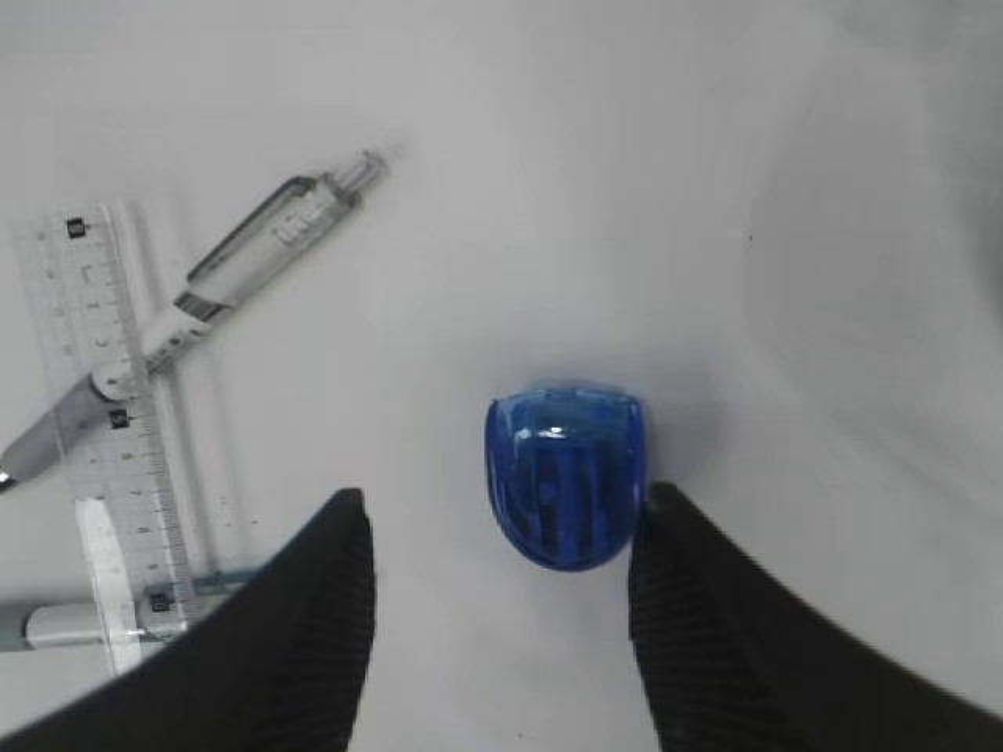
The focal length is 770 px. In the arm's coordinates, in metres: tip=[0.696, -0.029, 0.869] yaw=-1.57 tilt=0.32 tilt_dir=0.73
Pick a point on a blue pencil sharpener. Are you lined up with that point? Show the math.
Blue pencil sharpener: pixel (561, 447)
Where the gripper would land: (544, 411)
Offset right in the picture ≈ 0.004 m
Offset up in the picture ≈ -0.007 m
Picture right, in the arm's axes = (cos(yaw), sin(yaw)) = (cos(-1.57), sin(-1.57)) = (0.001, -1.000)
Picture up, in the arm's axes = (-sin(yaw), cos(yaw)) = (1.000, 0.001)
Move = offset right × picture right + offset up × picture up = 0.004 × (0.001, -1.000) + (-0.007) × (1.000, 0.001) = (-0.007, -0.004) m
New position = tip + move = (0.696, -0.029) + (-0.007, -0.004) = (0.689, -0.033) m
Length of the move = √((-0.007)² + (-0.004)²) = 0.008 m
Lined up (within 0.02 m)? 0.008 < 0.02, so yes
